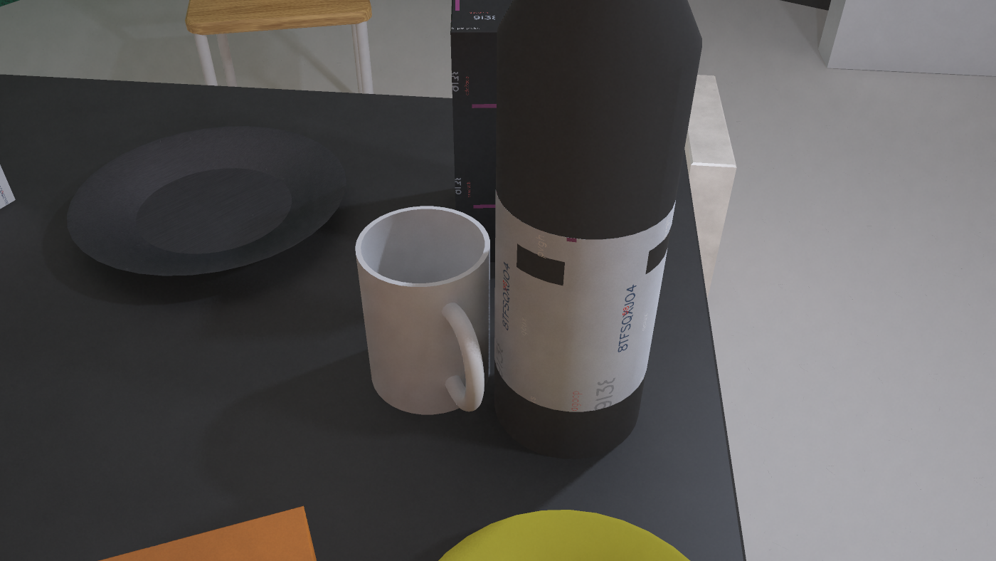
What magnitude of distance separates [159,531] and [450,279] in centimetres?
20.1

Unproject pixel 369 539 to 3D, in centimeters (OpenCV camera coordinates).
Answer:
(-6.7, 13.4, 42.8)

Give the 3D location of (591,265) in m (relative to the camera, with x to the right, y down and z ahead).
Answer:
(0.043, -0.007, 0.381)

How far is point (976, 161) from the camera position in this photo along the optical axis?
93.05 inches

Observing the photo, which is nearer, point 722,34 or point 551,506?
point 551,506

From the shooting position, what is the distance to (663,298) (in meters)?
0.58

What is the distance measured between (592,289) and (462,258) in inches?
5.17

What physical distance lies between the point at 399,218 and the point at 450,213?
0.03m

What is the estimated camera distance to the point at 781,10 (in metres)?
3.23

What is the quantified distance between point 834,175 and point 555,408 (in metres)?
2.10

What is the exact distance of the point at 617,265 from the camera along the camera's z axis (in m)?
0.38

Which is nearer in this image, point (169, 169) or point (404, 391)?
point (404, 391)

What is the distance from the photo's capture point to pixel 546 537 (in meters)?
0.41

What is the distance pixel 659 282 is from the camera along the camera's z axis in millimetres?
419

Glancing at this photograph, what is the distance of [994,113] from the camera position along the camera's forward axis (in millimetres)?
2587

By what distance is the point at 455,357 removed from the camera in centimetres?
47.0

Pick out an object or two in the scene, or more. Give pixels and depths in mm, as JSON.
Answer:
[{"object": "mug", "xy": [428, 311], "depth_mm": 442}]
